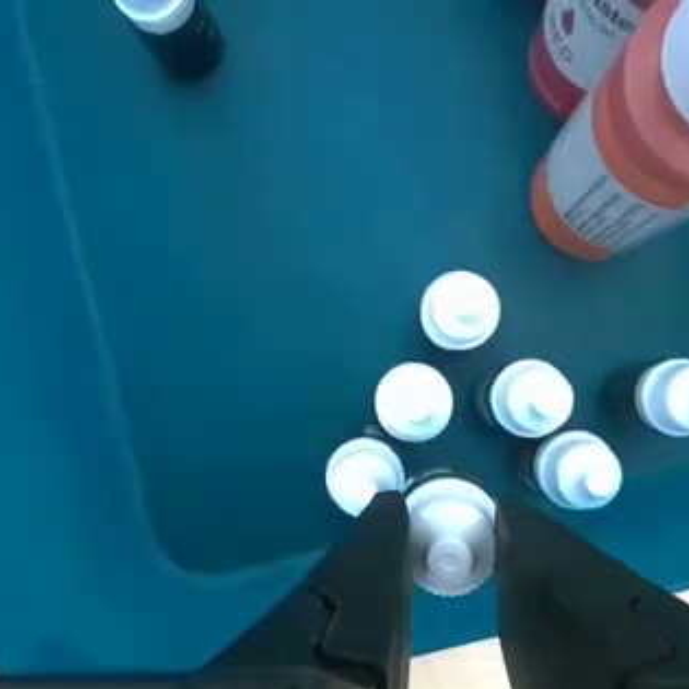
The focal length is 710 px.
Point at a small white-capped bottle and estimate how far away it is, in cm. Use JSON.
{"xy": [576, 460], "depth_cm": 15.5}
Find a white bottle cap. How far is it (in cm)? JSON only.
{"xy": [414, 403], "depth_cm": 16.3}
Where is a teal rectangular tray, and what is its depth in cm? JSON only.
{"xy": [171, 243], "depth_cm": 19.7}
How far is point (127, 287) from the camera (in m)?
0.198
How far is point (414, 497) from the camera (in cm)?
10.8
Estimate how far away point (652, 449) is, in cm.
19.6
